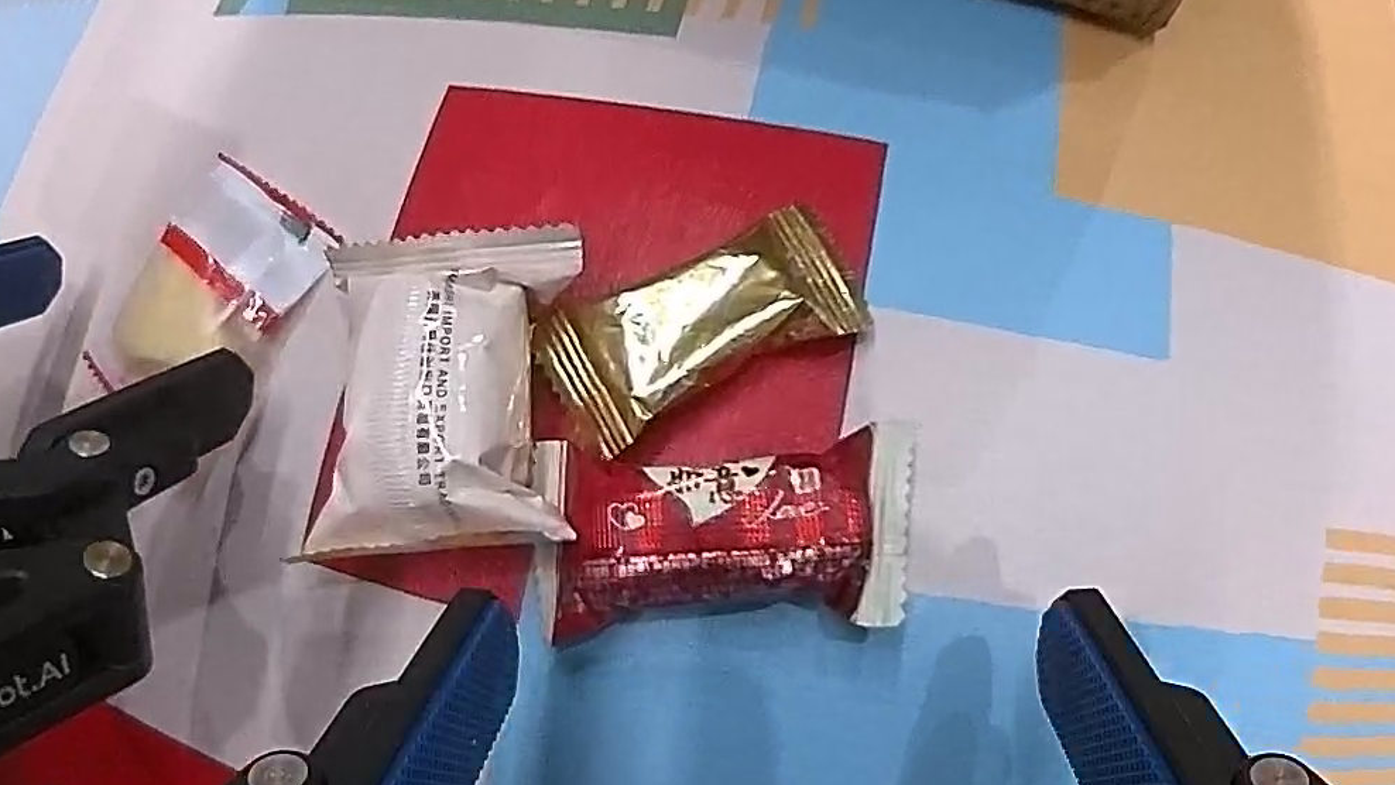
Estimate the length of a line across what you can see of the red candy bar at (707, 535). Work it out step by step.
Physical size ≈ 5.2 cm
Edge pixels: (574, 543), (907, 525)
Size in pixels = sqrt((907 - 574)^2 + (543 - 525)^2) = 333 px
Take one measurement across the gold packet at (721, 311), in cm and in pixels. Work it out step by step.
Physical size ≈ 5.5 cm
Edge pixels: (560, 393), (836, 254)
Size in pixels = sqrt((836 - 560)^2 + (393 - 254)^2) = 309 px
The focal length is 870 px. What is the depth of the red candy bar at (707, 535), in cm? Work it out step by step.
Distance from the camera = focal length * physical size / size in pixels = 870 * 5.2 / 333 = 13.6 cm
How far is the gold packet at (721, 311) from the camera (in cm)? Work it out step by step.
Distance from the camera = focal length * physical size / size in pixels = 870 * 5.5 / 309 = 15.5 cm
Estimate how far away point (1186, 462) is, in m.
0.15
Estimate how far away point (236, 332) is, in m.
0.15
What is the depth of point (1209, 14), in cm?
18.1
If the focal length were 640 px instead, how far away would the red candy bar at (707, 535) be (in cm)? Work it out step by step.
Distance from the camera = focal length * physical size / size in pixels = 640 * 5.2 / 333 = 10.0 cm
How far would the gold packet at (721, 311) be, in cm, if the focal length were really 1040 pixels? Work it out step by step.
Distance from the camera = focal length * physical size / size in pixels = 1040 * 5.5 / 309 = 18.5 cm
